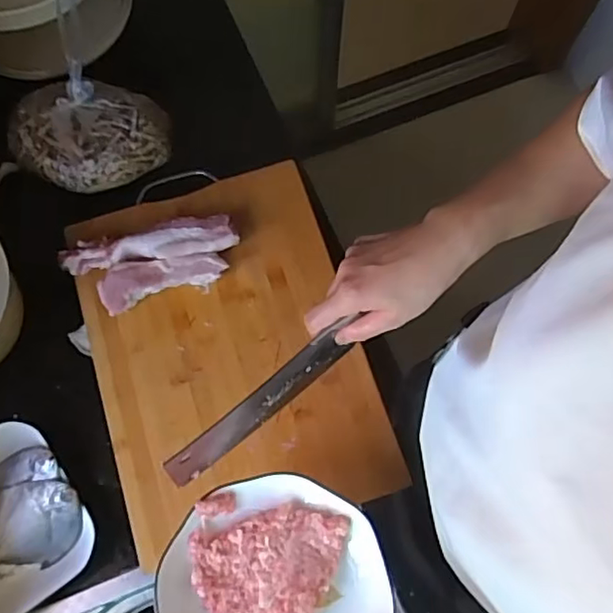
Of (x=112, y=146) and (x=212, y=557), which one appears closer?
(x=212, y=557)

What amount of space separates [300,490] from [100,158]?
449 mm

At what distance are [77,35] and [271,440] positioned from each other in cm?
55.9

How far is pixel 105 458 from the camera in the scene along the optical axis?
2.335 ft

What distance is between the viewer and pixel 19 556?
0.606 metres

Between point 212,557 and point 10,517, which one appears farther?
point 10,517

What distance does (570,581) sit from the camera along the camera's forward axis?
33.0cm

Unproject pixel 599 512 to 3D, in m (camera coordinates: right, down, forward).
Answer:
(0.150, 0.106, 0.312)

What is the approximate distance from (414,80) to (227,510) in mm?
1634

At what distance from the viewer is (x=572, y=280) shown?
331 millimetres

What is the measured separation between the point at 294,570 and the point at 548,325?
1.020 feet

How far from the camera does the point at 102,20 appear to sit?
0.776 m

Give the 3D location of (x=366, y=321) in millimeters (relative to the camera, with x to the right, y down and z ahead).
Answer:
(47, 12, 475)

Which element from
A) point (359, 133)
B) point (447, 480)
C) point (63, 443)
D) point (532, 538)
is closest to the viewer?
point (532, 538)

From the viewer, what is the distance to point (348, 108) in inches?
69.51

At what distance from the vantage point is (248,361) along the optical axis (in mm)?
658

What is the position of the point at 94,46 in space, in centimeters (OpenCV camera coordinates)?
(-28.2, -34.5, 78.4)

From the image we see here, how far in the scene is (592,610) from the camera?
0.315m

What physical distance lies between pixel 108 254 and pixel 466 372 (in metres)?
0.413

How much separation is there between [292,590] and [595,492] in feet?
0.929

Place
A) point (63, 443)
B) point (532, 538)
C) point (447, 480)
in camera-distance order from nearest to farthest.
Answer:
point (532, 538)
point (447, 480)
point (63, 443)

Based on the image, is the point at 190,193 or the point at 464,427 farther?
the point at 190,193

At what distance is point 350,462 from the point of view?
63.2 cm
